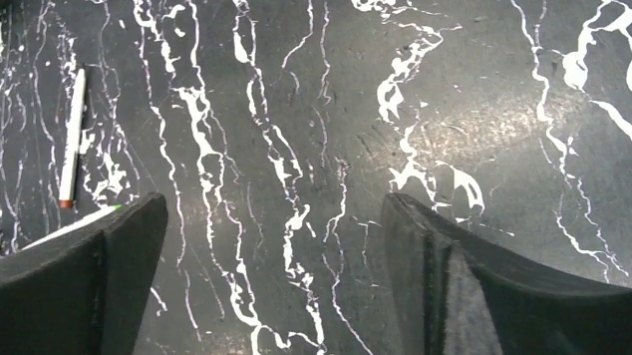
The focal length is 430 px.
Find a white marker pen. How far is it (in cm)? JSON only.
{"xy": [77, 104], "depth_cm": 39.8}
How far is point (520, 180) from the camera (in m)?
0.25
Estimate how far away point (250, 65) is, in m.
0.33
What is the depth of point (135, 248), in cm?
12.0
